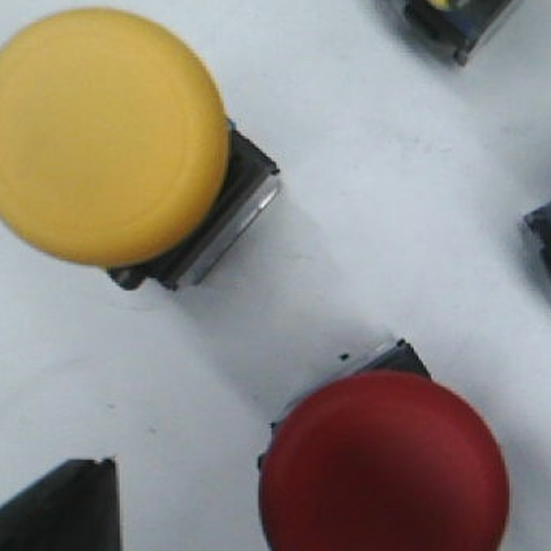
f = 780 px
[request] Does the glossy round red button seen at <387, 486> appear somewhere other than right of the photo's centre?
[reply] no
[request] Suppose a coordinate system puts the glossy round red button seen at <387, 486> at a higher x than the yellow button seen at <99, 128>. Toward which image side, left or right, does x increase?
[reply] right
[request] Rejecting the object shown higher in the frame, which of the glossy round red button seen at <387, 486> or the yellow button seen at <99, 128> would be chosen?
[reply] the glossy round red button
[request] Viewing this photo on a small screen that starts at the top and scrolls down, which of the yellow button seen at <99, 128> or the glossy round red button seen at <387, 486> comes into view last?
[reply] the glossy round red button
